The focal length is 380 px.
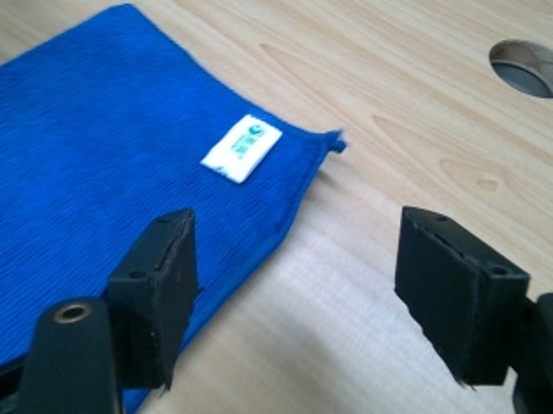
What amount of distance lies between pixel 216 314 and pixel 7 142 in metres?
0.117

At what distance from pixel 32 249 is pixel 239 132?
0.312 ft

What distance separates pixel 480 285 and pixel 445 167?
126 millimetres

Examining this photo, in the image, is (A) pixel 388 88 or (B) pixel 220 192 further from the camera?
(A) pixel 388 88

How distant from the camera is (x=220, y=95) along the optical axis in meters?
0.186

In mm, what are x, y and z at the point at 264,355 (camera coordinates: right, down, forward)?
(-4, 52, 133)

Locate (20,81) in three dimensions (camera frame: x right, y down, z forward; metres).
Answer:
(-0.121, -0.059, 0.175)

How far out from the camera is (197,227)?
0.151 meters

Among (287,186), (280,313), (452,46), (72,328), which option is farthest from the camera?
(452,46)

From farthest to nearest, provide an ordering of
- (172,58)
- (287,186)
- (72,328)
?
(172,58) → (287,186) → (72,328)

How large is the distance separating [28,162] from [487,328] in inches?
6.74

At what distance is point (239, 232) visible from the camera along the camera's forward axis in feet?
0.497

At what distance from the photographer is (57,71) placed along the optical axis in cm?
18.1

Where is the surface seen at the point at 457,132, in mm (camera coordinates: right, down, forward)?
(91, -38, 195)

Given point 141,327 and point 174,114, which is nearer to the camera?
point 141,327

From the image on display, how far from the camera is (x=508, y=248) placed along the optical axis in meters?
0.164

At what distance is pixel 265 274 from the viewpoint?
0.148 metres

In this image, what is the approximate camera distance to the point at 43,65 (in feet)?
0.594

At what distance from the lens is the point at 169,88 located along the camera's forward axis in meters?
0.185

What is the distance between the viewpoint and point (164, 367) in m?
0.070

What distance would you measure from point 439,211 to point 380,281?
46mm

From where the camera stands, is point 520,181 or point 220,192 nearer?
point 220,192

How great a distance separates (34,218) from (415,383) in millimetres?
153
